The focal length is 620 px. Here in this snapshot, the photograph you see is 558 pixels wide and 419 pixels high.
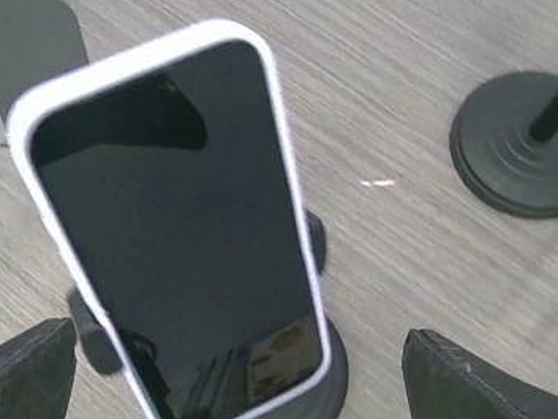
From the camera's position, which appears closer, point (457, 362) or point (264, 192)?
point (457, 362)

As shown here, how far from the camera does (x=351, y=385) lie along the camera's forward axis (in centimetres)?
39.3

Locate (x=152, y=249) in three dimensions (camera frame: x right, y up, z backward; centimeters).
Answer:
(-3.8, -1.2, -18.4)

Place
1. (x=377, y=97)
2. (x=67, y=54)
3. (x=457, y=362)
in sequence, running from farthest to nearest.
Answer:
1. (x=377, y=97)
2. (x=67, y=54)
3. (x=457, y=362)

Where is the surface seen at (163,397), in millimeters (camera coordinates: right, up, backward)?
(-41, -68, -216)

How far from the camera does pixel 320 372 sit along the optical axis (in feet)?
0.811

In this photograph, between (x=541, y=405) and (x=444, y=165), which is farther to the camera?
(x=444, y=165)

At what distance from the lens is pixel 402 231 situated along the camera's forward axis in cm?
43.2

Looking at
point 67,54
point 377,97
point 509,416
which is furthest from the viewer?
point 377,97

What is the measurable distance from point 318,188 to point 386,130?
0.068 metres

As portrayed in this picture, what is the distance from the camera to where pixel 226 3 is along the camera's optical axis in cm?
50.1

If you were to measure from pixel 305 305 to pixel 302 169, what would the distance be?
0.232 meters

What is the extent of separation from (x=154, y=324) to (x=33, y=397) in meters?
0.080

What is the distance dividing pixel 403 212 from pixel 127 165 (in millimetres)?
299

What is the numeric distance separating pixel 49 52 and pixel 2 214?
0.465ft

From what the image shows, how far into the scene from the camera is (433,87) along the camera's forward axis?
0.474m

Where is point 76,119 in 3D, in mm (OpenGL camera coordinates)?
(-51, 22, -155)

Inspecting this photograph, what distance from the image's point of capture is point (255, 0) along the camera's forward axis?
503 millimetres

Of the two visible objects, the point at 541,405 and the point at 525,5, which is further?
the point at 525,5

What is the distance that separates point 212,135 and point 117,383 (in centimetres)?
26.9

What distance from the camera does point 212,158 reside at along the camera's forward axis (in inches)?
7.05

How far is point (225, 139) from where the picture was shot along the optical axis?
0.178m

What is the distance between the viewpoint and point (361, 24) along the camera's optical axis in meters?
0.494
